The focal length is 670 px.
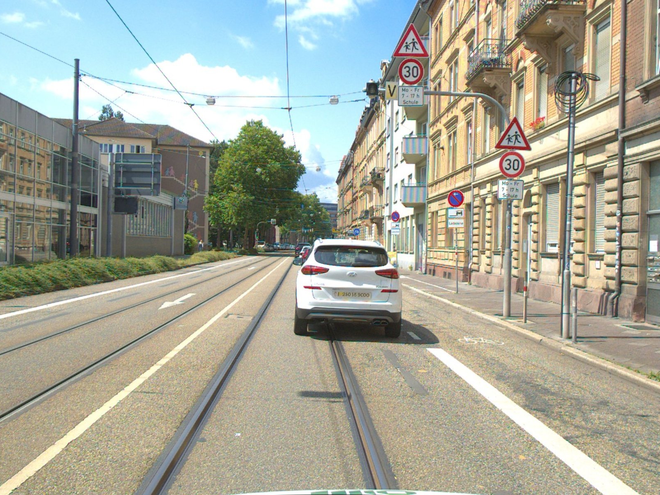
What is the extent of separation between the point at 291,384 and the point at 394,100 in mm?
9461

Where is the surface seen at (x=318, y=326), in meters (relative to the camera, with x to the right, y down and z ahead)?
(-0.19, 1.27, 11.19)

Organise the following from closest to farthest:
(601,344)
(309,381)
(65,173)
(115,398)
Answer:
(115,398) < (309,381) < (601,344) < (65,173)

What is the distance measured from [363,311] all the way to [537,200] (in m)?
11.9

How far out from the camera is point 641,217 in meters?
14.5

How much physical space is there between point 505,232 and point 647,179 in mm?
10114

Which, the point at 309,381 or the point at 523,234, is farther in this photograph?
the point at 523,234

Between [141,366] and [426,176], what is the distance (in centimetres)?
3207

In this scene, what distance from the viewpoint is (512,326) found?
13.7 m

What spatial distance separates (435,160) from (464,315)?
2241cm

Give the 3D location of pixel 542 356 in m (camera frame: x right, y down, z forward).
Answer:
(3.27, 1.60, 10.24)

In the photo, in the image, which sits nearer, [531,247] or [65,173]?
[531,247]

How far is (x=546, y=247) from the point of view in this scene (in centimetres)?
2052

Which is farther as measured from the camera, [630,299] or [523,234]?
[523,234]

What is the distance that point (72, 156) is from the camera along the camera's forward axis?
117 ft

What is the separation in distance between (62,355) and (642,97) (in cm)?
1249

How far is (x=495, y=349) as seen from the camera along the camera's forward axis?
10898 mm

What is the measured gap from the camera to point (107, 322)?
12.7 metres

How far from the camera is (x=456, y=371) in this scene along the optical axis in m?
8.74

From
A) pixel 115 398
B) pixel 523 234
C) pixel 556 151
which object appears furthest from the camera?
pixel 523 234

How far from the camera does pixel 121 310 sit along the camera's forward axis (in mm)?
14872

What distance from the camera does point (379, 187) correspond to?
64221 millimetres

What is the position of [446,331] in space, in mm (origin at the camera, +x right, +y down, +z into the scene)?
(2270, 1548, 12972)
